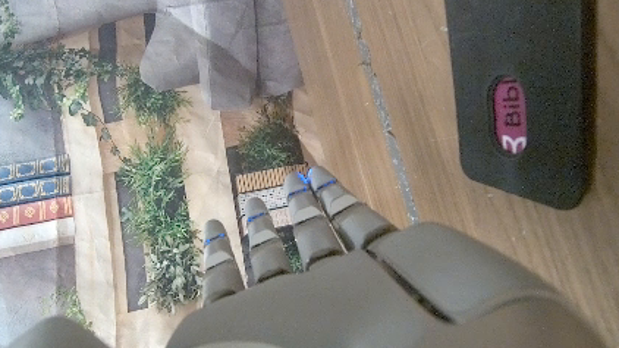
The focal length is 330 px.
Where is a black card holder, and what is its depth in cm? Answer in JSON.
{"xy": [524, 62], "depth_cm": 12.2}
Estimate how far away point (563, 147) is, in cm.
11.6
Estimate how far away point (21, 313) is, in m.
0.493
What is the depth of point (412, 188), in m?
0.249
